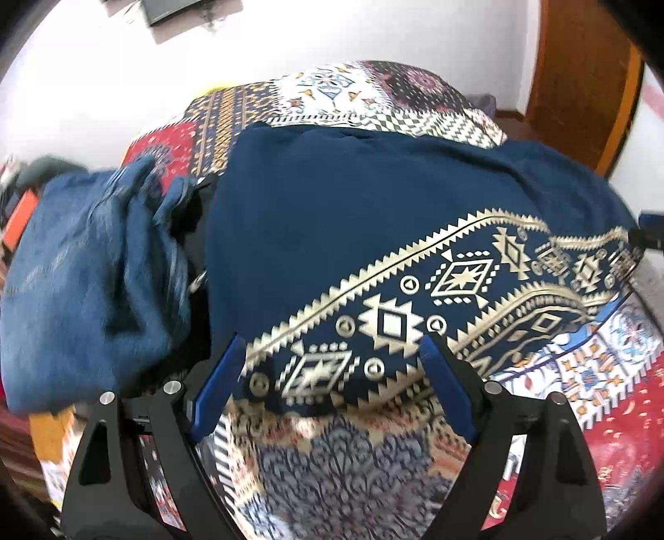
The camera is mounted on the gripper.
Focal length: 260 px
Prompt: Checking: how far is the patchwork bedspread near (345, 465) from my camera right now?
Response: 11.0 centimeters

Prompt: please estimate depth for the point at (213, 248)
Response: 15.0 centimeters

Prompt: What's the as-the-crow-flies distance from the patchwork bedspread near (345, 465) to the point at (320, 276)?
Response: 11.0 centimeters

